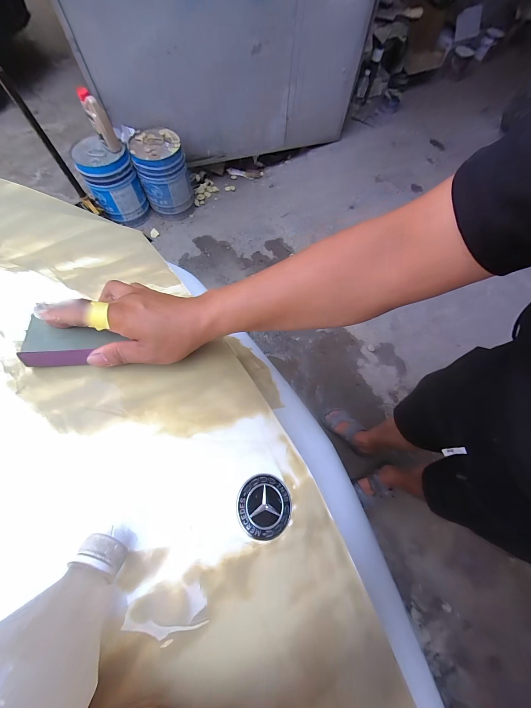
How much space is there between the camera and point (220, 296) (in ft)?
0.854

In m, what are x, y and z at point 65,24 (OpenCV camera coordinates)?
(-0.807, -1.327, 1.020)

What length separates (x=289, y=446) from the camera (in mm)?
291

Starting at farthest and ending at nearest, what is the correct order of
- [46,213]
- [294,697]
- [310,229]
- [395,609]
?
[310,229], [46,213], [395,609], [294,697]

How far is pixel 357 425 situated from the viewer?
3.479 feet

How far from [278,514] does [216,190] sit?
1.895 meters

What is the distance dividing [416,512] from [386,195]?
168.5 centimetres

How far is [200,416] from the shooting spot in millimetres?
272

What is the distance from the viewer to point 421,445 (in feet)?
2.382

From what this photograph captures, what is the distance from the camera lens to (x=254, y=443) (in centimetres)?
27.8

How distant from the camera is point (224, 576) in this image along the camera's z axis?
21.1 cm

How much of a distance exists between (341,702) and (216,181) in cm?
206.1

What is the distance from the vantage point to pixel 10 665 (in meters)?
0.117

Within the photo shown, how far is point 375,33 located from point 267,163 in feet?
3.105

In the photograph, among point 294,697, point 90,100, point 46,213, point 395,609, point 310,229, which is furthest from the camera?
point 310,229

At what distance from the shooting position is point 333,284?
9.50 inches

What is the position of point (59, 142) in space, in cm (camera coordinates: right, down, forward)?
(-145.8, -149.9, 179.2)

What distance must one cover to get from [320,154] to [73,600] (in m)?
2.177

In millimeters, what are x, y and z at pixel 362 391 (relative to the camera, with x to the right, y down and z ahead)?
(449, 171, 1168)

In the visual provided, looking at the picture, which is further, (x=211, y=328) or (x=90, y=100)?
(x=90, y=100)

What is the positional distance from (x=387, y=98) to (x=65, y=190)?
2.246m

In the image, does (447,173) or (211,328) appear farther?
(447,173)

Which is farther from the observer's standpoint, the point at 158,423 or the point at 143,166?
the point at 143,166
